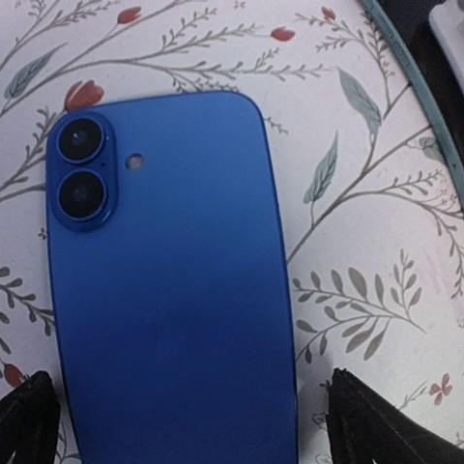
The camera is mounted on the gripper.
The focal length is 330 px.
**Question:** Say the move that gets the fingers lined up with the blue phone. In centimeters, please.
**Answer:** left by 0.6; up by 2.8

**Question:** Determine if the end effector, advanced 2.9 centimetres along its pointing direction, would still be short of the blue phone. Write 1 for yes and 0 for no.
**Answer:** 0

